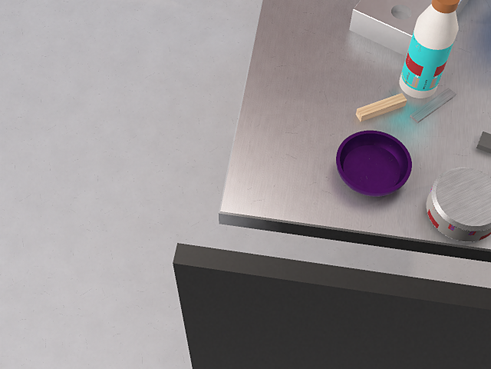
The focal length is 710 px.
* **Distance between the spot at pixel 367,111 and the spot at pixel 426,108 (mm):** 80
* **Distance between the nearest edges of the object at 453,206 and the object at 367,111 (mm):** 121
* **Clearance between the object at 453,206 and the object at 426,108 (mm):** 92
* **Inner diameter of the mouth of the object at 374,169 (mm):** 82
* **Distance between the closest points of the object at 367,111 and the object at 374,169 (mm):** 31
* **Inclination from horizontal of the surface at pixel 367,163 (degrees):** 0
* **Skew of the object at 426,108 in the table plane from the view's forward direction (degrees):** 51
